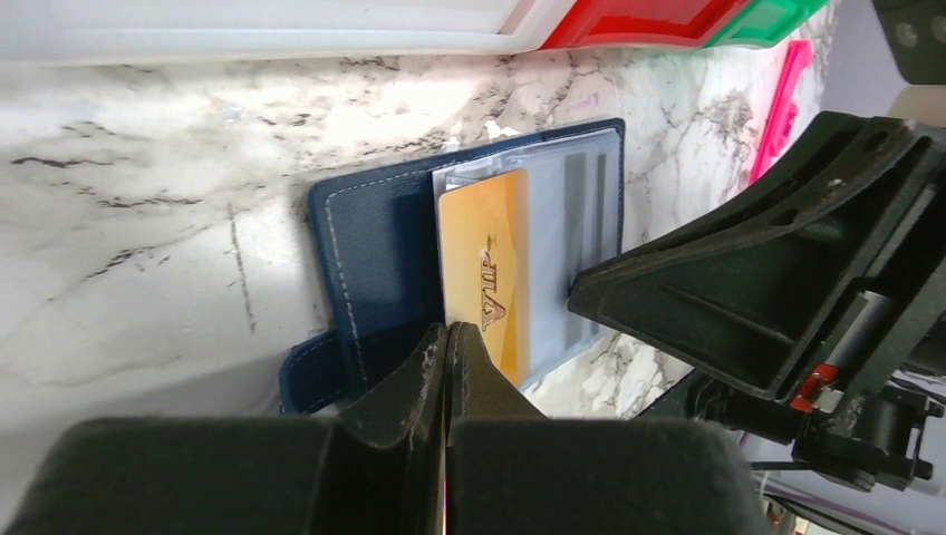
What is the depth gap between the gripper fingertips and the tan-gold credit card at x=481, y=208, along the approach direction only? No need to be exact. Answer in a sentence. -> In the gripper's forward direction, the gap from the tips to the tan-gold credit card at x=481, y=208 measures 3 cm.
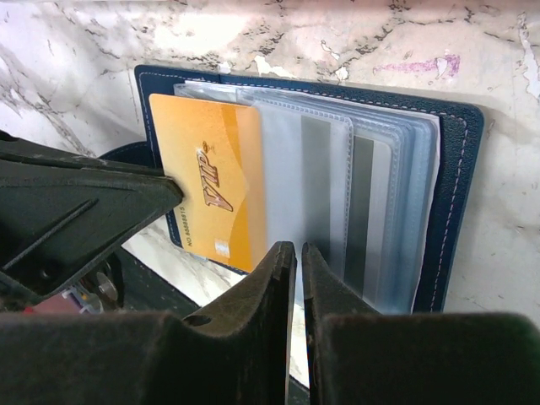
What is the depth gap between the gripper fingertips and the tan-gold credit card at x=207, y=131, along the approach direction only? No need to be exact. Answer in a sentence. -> In the gripper's forward direction, the gap from the tips to the tan-gold credit card at x=207, y=131 measures 4 cm.
